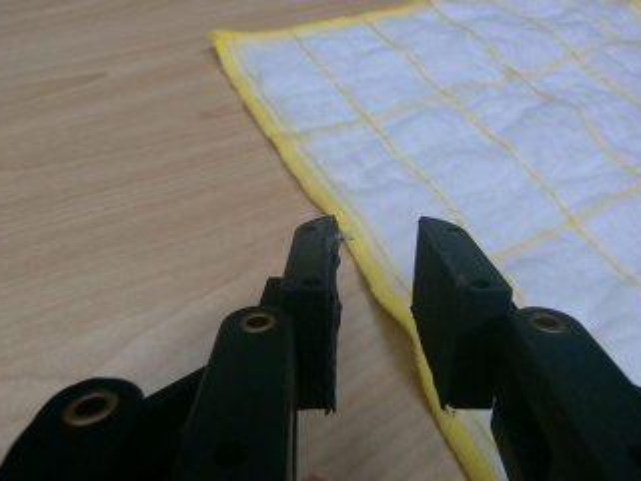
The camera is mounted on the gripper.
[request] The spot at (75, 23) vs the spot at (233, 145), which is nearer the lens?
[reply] the spot at (233, 145)
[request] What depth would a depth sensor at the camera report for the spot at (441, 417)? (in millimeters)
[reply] 131 mm
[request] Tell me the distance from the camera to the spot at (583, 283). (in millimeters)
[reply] 160 mm
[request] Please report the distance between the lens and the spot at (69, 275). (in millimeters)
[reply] 160 mm
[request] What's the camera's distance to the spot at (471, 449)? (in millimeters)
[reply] 126 mm
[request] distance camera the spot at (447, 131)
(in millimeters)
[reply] 210 mm
